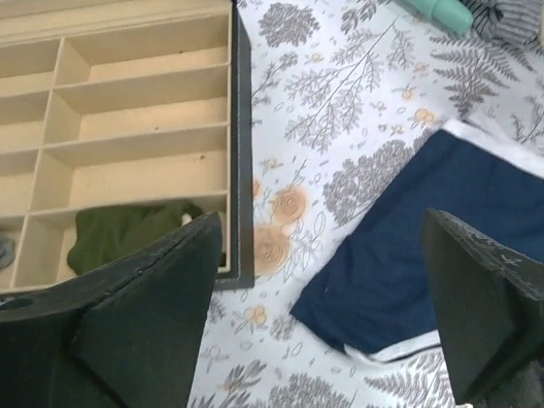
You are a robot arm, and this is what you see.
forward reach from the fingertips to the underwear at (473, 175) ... 14.1 cm.
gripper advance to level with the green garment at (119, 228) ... 9.0 cm.
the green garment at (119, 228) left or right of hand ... Left.
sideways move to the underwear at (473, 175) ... 12.1 cm right.
